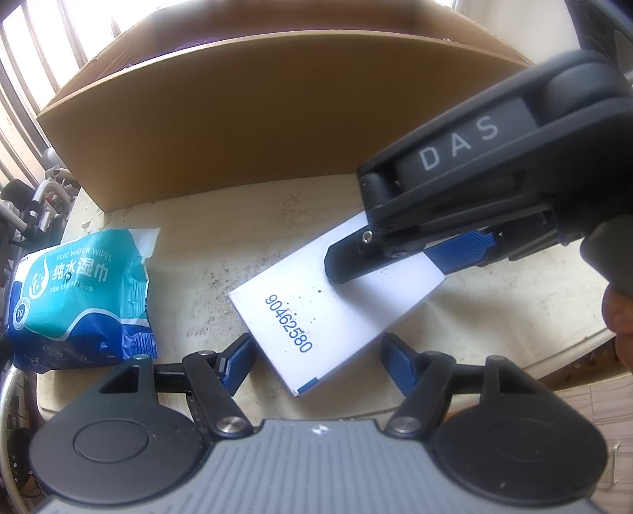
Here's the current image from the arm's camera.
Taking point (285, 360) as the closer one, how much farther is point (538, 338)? That's about 3.5 centimetres.
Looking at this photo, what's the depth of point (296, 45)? Somewhere near 11.0 centimetres.
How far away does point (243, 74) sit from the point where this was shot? It's about 12.3 centimetres away.
